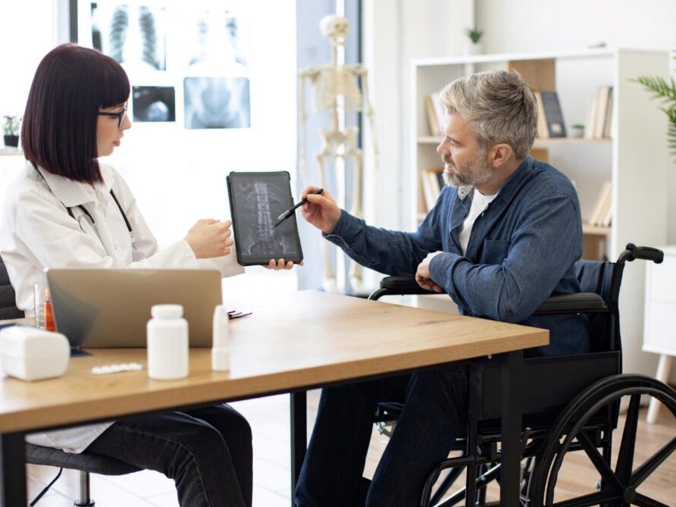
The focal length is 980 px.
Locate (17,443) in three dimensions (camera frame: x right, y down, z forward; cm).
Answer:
(-44, 26, 135)

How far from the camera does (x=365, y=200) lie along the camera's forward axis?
520 centimetres

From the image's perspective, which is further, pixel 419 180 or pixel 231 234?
pixel 419 180

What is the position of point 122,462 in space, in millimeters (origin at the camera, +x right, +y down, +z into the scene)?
(-422, 409, 1914)

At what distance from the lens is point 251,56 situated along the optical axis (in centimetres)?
477

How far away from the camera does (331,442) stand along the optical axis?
232cm

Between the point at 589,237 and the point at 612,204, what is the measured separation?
18.8 inches

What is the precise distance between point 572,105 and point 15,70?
2532 millimetres

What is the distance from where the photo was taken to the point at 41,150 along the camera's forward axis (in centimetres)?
212

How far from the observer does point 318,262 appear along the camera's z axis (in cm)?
512

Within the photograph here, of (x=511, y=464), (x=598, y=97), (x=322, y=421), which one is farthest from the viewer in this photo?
(x=598, y=97)

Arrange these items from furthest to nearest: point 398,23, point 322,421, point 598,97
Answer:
point 398,23
point 598,97
point 322,421

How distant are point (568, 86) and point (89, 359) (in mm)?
3532

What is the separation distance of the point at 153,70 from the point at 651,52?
2151mm

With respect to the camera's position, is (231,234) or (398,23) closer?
(231,234)

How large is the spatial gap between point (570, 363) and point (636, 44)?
2733 mm

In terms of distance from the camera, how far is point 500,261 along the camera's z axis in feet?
7.59

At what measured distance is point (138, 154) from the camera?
434 centimetres

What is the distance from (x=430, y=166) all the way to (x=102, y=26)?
5.63ft

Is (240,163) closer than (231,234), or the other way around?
(231,234)

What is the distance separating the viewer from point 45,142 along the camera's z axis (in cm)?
213

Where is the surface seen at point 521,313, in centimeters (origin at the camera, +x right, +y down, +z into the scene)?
(40, 13, 213)

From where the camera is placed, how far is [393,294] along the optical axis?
8.18ft
